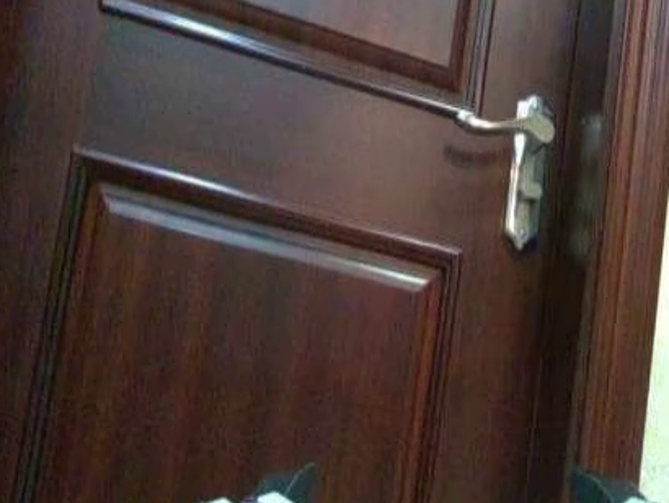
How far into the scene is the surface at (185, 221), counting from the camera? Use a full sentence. The estimated depth of the surface at (185, 221) from the camera is 0.640 meters.
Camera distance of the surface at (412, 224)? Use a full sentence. The estimated depth of the surface at (412, 224) from the camera is 0.642 meters.
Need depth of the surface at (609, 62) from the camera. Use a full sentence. The camera is separated from the surface at (609, 62) by 0.579 meters.
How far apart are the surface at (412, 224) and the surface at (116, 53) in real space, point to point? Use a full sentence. The vector from the surface at (412, 224) to the surface at (116, 53) has a length of 0.365 meters.
